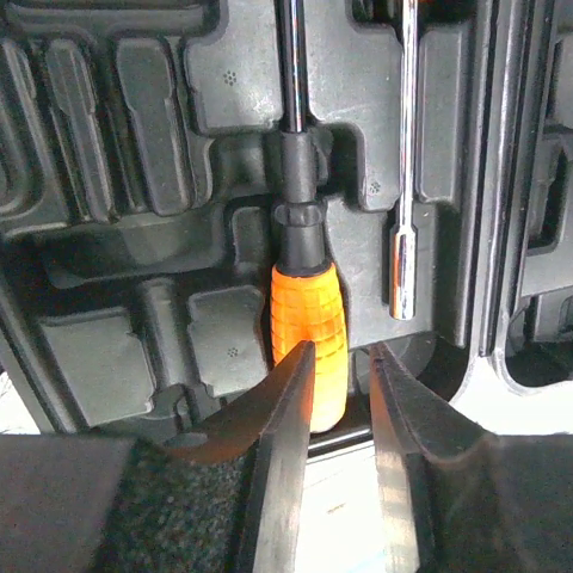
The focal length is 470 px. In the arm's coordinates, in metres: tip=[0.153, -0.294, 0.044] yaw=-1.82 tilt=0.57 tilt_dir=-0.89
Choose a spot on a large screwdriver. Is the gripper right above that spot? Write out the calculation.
Large screwdriver: pixel (307, 301)
Spot straight below the gripper: (336, 346)
Error right in the image ≈ -0.009 m
Error up in the image ≈ 0.017 m
Image right, in the arm's axes = (cos(yaw), sin(yaw)) = (cos(-1.82), sin(-1.82)) = (-0.247, -0.969)
Image up, in the arm's axes = (-sin(yaw), cos(yaw)) = (0.969, -0.247)
Move = error right * image right + error up * image up = -0.009 * (-0.247, -0.969) + 0.017 * (0.969, -0.247) = (0.019, 0.005) m
Target = tip + move = (0.153, -0.294) + (0.019, 0.005) = (0.172, -0.289) m
Length of the move = sqrt(0.019^2 + 0.005^2) = 0.01965 m
Lined up (within 0.02 m)? 0.01965 < 0.02, so yes
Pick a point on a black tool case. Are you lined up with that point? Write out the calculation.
Black tool case: pixel (124, 116)
Spot straight below the gripper: (336, 346)
Error right in the image ≈ -0.050 m
Error up in the image ≈ 0.071 m
Image right, in the arm's axes = (cos(yaw), sin(yaw)) = (cos(-1.82), sin(-1.82)) = (-0.247, -0.969)
Image up, in the arm's axes = (-sin(yaw), cos(yaw)) = (0.969, -0.247)
Move = error right * image right + error up * image up = -0.050 * (-0.247, -0.969) + 0.071 * (0.969, -0.247) = (0.081, 0.031) m
Target = tip + move = (0.153, -0.294) + (0.081, 0.031) = (0.234, -0.263) m
Length of the move = sqrt(0.081^2 + 0.031^2) = 0.087 m
Lined up (within 0.02 m)? 0.087 >= 0.02, so no
